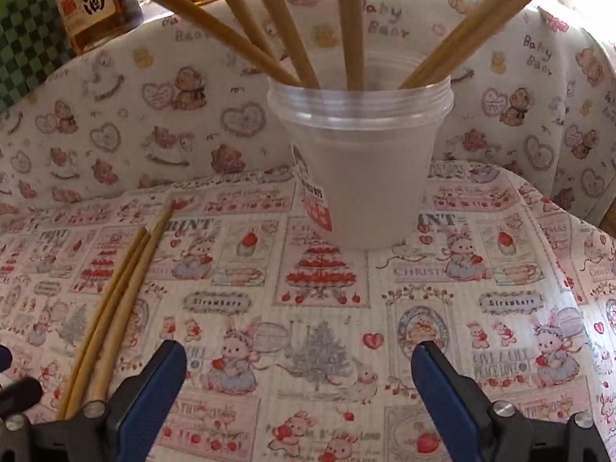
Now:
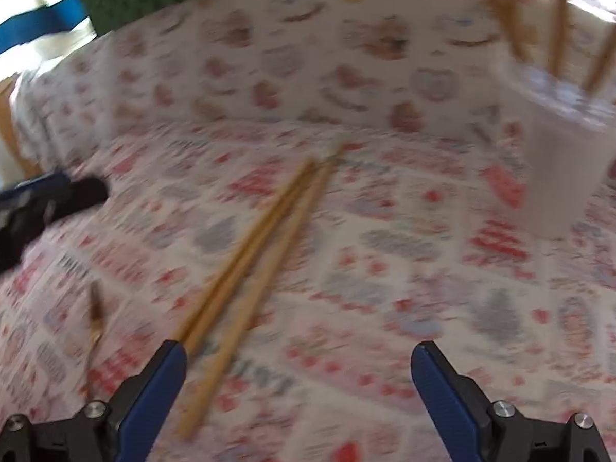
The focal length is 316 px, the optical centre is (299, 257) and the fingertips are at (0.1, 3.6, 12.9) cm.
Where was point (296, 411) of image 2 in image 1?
out of view
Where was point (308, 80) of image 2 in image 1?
[133, 149]
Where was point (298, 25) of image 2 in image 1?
[109, 101]
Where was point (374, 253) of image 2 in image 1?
[192, 316]
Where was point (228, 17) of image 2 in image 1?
[54, 108]
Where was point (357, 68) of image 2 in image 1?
[168, 128]
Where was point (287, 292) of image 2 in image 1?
[125, 369]
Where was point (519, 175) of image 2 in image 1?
[320, 198]
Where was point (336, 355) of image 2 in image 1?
[169, 420]
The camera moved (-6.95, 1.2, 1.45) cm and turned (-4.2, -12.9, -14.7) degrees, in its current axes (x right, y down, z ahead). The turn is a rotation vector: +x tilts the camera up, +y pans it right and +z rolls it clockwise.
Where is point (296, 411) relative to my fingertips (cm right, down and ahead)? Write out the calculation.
Match in image 1: out of view, so can't triangulate
Depth by eye ~ 12.7 cm
Right of the camera ~ -0.1 cm
Down from the camera ~ 6.8 cm
Offset = (right, down, depth) - fingertips = (-0.1, 6.8, 12.7) - (0.1, 3.6, 12.9) = (-0.2, 3.2, -0.2) cm
Between the fingers? no
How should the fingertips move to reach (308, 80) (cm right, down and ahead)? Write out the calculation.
Match in image 1: (133, 149)
Lens distortion: too large to triangulate
Depth by eye ~ 24.5 cm
Right of the camera ~ 0.8 cm
Down from the camera ~ -15.5 cm
Offset = (right, down, depth) - fingertips = (0.8, -15.5, 24.5) - (0.1, 3.6, 12.9) = (0.7, -19.1, 11.6) cm
Between the fingers? no
